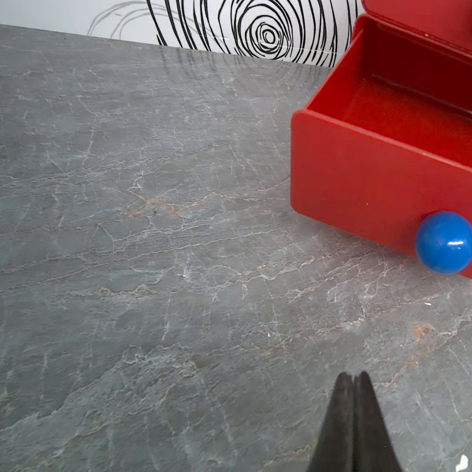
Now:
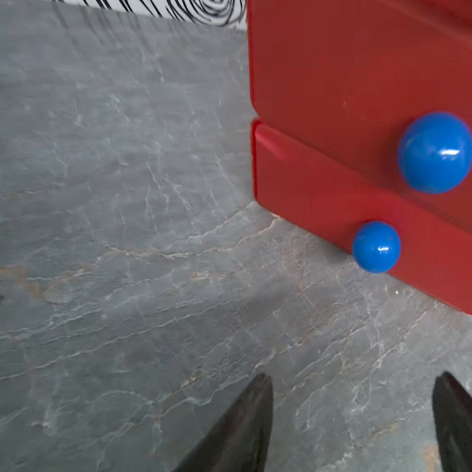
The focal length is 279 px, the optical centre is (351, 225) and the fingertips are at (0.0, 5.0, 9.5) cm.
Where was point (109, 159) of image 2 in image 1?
[207, 142]
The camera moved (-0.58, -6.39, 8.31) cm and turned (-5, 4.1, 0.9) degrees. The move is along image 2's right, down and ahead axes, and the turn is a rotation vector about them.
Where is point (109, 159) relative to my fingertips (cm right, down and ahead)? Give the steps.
Match in image 1: (207, 142)
Lens distortion: small
Without the rotation = (207, 142) rotated by (5, -4.1, -0.9) degrees = (174, 113)
Parallax in x = 174 - 109 = 65 px
Pixels from centre = 174 - 351 = -177 px
Depth = (focal length * move right - pixels from centre * move ahead) / parallax = (279 * (-0.58) - (-177) * 8.31) / 65 = (-161.82 - (-1470.87)) / 65 = 1309.05 / 65 = 20.1 cm
Right of the camera ≈ -17.5 cm
Down from the camera ≈ -4.5 cm
From the fingertips = (right, down, depth) - fingertips = (-17.5, -4.5, 20.1) - (0.0, 5.0, 9.5) = (-17.5, -9.5, 10.6) cm
Would closing now pinch that exact spot? no
